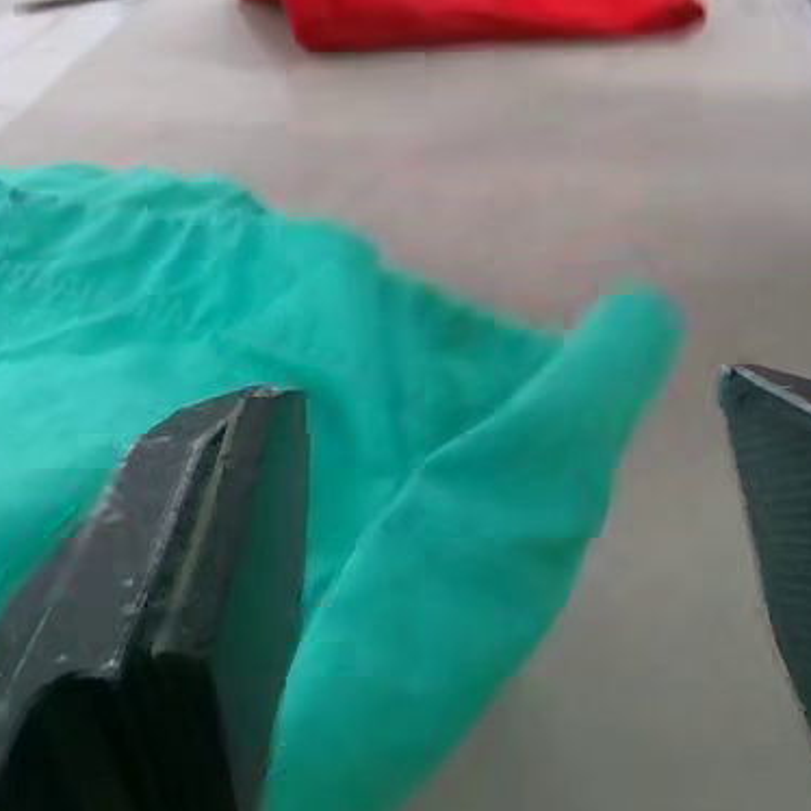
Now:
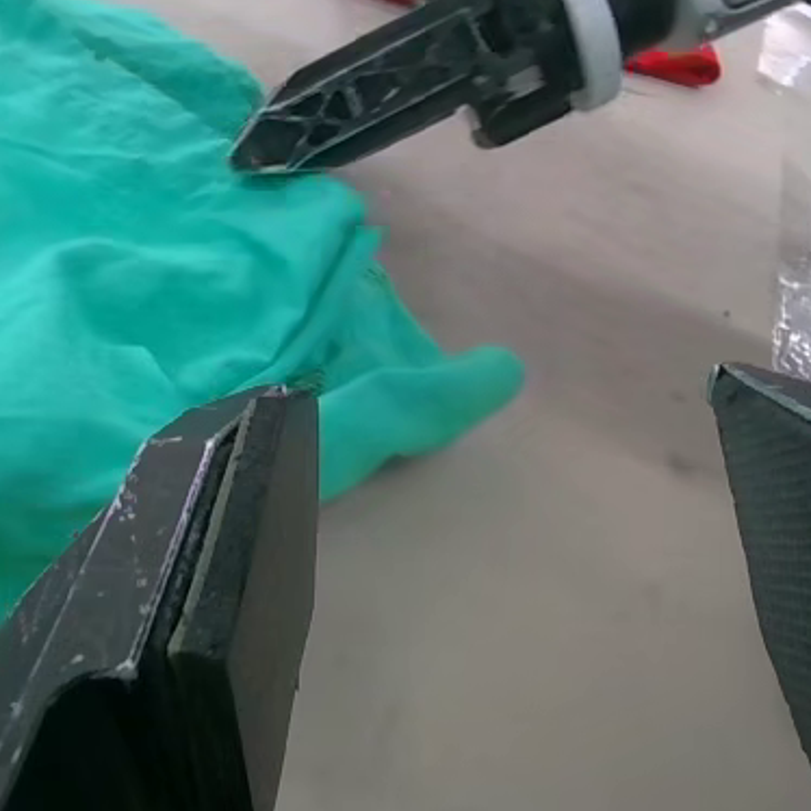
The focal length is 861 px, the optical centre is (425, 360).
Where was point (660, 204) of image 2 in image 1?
[712, 170]
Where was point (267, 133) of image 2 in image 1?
moved
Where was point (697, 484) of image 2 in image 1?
out of view
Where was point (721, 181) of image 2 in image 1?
[760, 121]
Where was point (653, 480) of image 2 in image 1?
out of view
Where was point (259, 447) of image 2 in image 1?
on the gripper
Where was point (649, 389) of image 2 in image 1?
hidden
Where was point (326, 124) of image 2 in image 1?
moved
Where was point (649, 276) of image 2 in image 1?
[741, 255]
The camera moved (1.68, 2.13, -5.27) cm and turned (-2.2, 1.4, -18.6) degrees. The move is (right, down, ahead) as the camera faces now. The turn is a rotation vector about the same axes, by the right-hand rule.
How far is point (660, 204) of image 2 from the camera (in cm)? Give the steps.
In image 1: (712, 170)
Lens distortion: small
Corrected for the turn = (712, 170) rotated by (2.2, -1.4, 18.6) degrees = (742, 236)
Disparity in x = 742 - 660 = 82 px
Pixels from centre = 742 - 425 = 317 px
Depth = (focal length * move right - pixels from centre * move ahead) / disparity = (861 * 1.68 - 317 * (-5.27)) / 82 = (1446.48 - (-1670.59)) / 82 = 3117.07 / 82 = 38.0 cm
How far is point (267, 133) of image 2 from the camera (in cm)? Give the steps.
In image 1: it moved, so can't triangulate
Depth: about 23.7 cm
